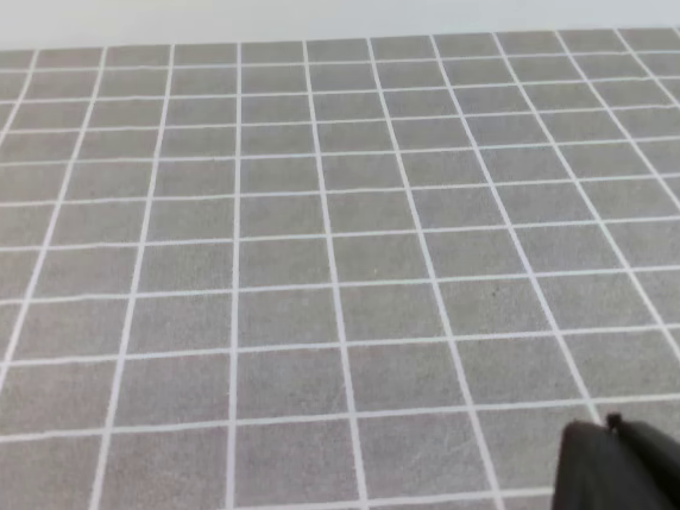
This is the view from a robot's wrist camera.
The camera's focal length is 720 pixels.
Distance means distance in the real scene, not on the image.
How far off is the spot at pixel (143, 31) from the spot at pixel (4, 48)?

3.1 inches

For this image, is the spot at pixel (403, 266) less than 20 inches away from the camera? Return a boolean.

True

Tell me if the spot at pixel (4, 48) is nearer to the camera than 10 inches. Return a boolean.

False

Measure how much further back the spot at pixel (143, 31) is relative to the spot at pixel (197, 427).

8.1 inches

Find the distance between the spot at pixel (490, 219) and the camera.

13.4 inches

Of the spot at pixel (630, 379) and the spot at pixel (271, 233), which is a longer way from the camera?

The spot at pixel (271, 233)

